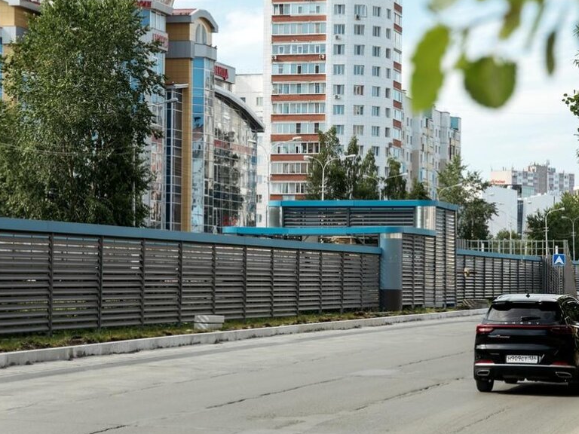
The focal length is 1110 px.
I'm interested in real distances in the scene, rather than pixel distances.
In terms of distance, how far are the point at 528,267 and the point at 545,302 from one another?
204 ft

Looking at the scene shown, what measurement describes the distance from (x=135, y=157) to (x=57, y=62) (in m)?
6.59

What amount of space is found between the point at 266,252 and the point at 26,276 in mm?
13859

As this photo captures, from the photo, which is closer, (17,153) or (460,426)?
(460,426)

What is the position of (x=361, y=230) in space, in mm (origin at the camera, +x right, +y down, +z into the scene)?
(3264, 598, 50202)

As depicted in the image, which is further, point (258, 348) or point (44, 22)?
point (44, 22)

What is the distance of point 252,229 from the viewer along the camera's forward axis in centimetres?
5320

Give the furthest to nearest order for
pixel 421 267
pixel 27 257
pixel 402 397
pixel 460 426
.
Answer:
1. pixel 421 267
2. pixel 27 257
3. pixel 402 397
4. pixel 460 426

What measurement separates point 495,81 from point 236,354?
22.5 meters

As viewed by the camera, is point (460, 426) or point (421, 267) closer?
point (460, 426)

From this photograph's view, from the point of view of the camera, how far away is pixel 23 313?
2406cm

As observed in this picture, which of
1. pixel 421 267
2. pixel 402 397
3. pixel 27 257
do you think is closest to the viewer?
pixel 402 397

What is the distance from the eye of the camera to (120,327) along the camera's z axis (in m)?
28.1

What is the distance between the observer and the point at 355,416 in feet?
45.1

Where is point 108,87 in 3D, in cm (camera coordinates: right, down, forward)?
(-963, -690, 5937)

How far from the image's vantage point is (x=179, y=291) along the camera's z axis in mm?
31188

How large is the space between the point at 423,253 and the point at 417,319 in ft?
26.6

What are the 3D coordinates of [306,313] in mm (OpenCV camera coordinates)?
(620, 3499, 40473)

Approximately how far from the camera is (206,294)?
3278 centimetres

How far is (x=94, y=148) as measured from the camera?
195 feet

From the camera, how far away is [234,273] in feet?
114

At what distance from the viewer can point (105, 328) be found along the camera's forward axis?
27417mm

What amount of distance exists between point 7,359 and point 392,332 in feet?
54.9
